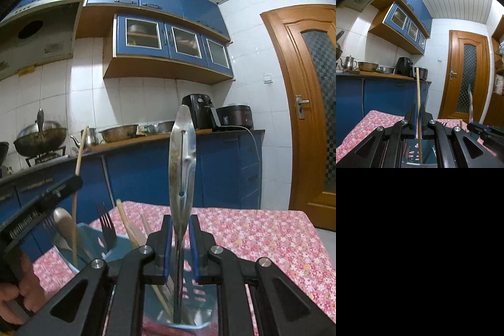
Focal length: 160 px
Operator: Tell me the distance between the camera and the wooden spoon located at [63, 219].
Robot: Seen from the camera, the wooden spoon located at [63, 219] lies at a depth of 168 mm.
Operator: The fork located at [105, 225] is it farther from camera than the pink floral cloth located at [256, 232]? Reply YES or NO.
Robot: NO
Operator: Tell me: the spot at pixel [214, 217] or the blue holder located at [88, 232], which is nearer the camera?
Robot: Measured from the camera, the closer of the spot at pixel [214, 217] and the blue holder located at [88, 232] is the blue holder located at [88, 232].
Operator: So how far away from us is the spot at pixel [237, 142] in this picture?
Robot: By my estimate, the spot at pixel [237, 142] is 983 mm from the camera.
Operator: How far apart, point to point, are the blue holder located at [88, 232] and the wooden spoon located at [63, 219]?
Robot: The 3D distance between the blue holder located at [88, 232] and the wooden spoon located at [63, 219] comes to 41 mm.
